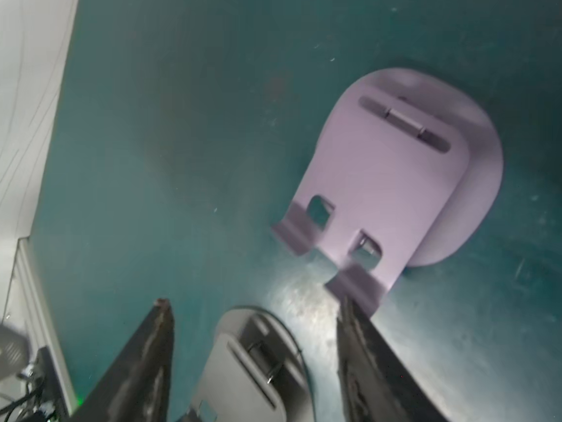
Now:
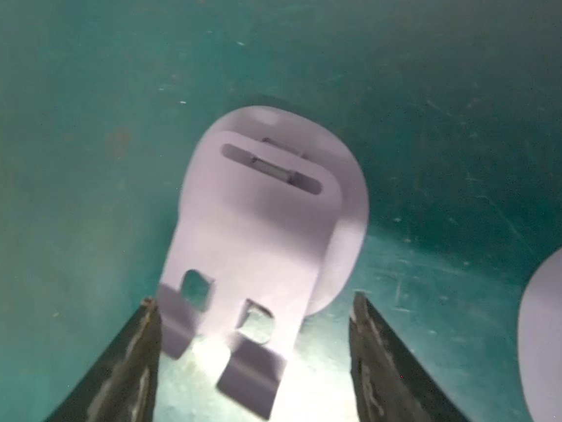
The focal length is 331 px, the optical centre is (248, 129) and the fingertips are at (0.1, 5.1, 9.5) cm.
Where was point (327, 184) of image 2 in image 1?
[456, 146]
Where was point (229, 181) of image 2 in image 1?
[362, 128]
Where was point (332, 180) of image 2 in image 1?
[462, 143]
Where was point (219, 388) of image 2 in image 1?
[327, 287]
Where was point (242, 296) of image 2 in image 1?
[357, 226]
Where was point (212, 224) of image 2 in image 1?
[340, 163]
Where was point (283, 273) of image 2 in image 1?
[397, 216]
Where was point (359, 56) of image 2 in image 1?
[521, 25]
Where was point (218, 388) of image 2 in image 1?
[325, 287]
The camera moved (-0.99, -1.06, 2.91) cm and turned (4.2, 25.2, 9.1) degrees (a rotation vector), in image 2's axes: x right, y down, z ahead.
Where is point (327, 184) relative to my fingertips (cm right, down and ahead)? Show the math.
Same point in image 1: (456, 146)
Lens distortion: small
With the camera's turn undone = (456, 146) rotated by (-4.2, -25.2, -9.1) degrees = (291, 149)
Parallax in x = 291 - 327 = -36 px
Pixels from centre = 291 - 248 = 43 px
Depth = (focal length · move right - pixels from centre · move ahead) / parallax = (331 · (-0.99) - 43 · 2.91) / (-36) = (-327.69 - 125.13) / (-36) = -452.82 / (-36) = 12.6 cm
Right of the camera = (x - centre x) · depth / focal length = (327 - 248) · 12.6 / 331 = 3.0 cm
Down from the camera = (y - centre y) · depth / focal length = (184 - 129) · 12.6 / 331 = 2.1 cm
From the fingertips = (right, down, depth) - fingertips = (3.0, 2.1, 12.6) - (0.1, 5.1, 9.5) = (2.9, -3.0, 3.1) cm
Would the fingertips close on that exact spot? no
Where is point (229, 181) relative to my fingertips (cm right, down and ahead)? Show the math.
Same point in image 1: (362, 128)
Lens distortion: small, but non-square pixels can throw off triangulation
Depth ≈ 13.2 cm
Right of the camera ≈ -0.8 cm
Down from the camera ≈ 1.9 cm
From the fingertips = (right, down, depth) - fingertips = (-0.8, 1.9, 13.2) - (0.1, 5.1, 9.5) = (-0.9, -3.2, 3.7) cm
Would the fingertips close on that exact spot? no
